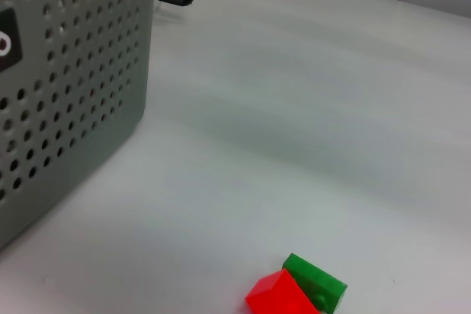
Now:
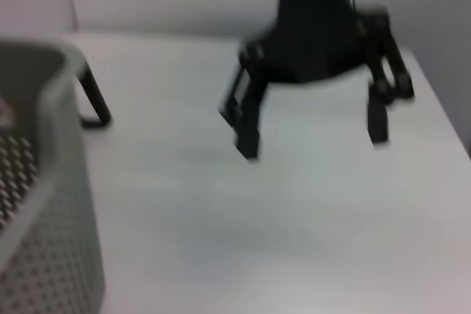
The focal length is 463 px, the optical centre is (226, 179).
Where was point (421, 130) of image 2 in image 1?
out of view
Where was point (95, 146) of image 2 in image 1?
[170, 25]
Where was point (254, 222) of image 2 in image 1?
[313, 116]
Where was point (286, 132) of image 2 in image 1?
[370, 62]
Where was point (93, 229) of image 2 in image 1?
[145, 21]
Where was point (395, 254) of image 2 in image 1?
[467, 179]
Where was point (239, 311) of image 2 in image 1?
[274, 173]
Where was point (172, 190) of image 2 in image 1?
[235, 72]
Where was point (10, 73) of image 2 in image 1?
out of view
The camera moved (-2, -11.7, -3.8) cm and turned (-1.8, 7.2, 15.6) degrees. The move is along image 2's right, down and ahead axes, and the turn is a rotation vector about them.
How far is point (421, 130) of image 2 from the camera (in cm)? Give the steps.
Match in image 1: out of view, so can't triangulate
Depth ≈ 56.2 cm
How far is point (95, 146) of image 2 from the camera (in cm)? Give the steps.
Match in image 1: (170, 25)
Lens distortion: small
With the camera's turn undone = (170, 25) rotated by (1.8, -7.2, -15.6) degrees = (66, 34)
Parallax in y = 34 - 146 = -112 px
Pixels from centre = 34 - 179 = -145 px
Depth = (focal length * move down - pixels from centre * move ahead) / parallax = (463 * (-11.7) - (-145) * (-3.8)) / (-112) = (-5417.1 - 551) / (-112) = -5968.1 / (-112) = 53.3 cm
